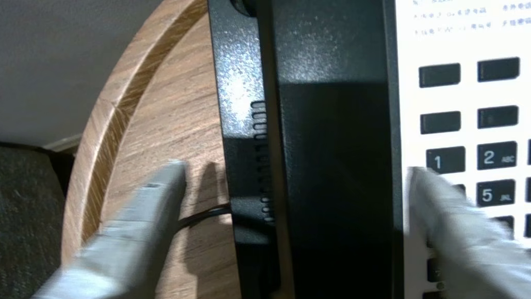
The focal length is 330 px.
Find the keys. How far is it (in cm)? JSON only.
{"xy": [500, 154], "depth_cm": 13.3}
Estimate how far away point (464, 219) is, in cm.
9.7
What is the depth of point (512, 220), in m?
0.136
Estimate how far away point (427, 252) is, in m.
0.138
